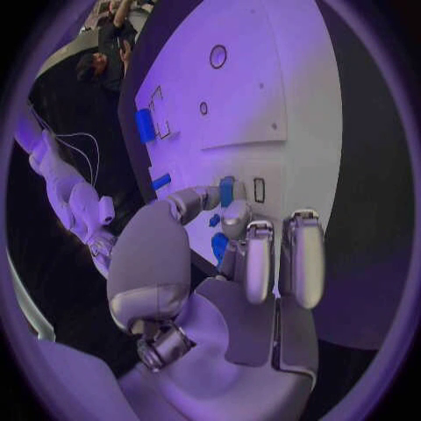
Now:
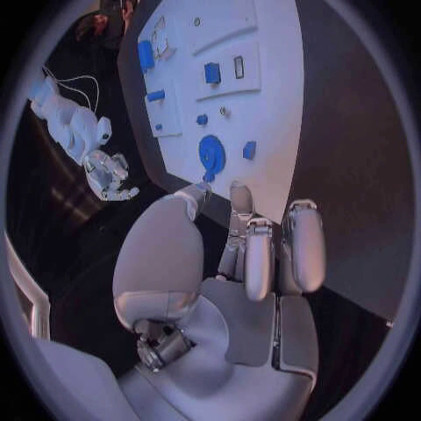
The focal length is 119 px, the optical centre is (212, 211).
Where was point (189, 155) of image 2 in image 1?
[199, 238]
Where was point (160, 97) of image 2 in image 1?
[165, 183]
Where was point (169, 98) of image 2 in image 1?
[176, 183]
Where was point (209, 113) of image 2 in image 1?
[221, 215]
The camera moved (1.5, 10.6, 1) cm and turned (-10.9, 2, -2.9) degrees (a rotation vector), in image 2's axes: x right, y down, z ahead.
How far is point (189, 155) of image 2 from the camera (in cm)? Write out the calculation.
Match in image 1: (199, 238)
Lens distortion: too large to triangulate
Depth by eye ~ 28.0 cm
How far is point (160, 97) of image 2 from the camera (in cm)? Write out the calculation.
Match in image 1: (165, 183)
Lens distortion: too large to triangulate
Depth by eye ~ 19.7 cm
